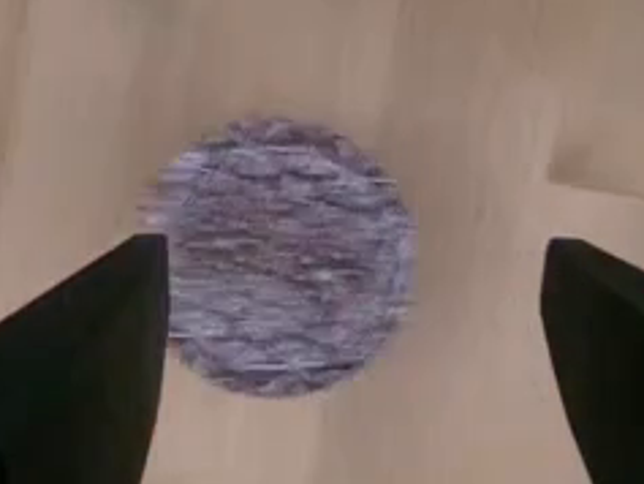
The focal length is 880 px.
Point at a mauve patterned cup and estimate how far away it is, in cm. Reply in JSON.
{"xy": [278, 213], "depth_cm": 18.9}
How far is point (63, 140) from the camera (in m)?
0.225
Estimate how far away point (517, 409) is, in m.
0.231
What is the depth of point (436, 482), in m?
0.230
